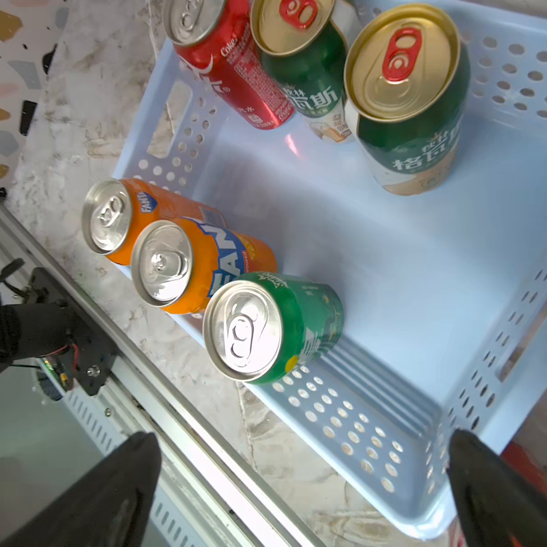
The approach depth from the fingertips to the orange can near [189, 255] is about 4.6 in.
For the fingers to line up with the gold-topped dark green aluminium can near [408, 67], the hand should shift 1.9 in to the right.
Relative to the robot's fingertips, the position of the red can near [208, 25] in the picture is higher.
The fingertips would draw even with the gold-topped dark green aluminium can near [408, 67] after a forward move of 4.3 in.
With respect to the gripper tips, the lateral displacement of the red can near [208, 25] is 2.5 in to the left.
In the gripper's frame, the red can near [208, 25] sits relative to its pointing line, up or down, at 5.2 in up.
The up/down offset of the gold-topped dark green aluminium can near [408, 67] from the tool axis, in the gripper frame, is 4.1 in up.
